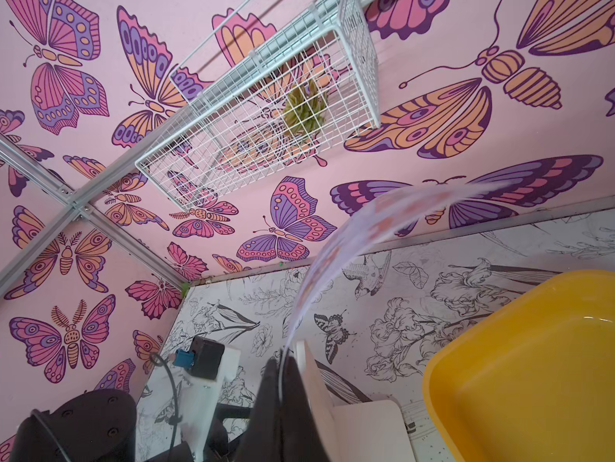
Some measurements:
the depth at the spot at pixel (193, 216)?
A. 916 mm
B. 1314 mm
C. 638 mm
C
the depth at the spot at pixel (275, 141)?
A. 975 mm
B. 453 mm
B
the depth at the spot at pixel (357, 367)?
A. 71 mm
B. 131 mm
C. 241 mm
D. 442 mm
D
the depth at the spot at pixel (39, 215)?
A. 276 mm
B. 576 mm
B
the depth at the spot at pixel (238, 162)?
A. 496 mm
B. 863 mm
A
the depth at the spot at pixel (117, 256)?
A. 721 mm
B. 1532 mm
A
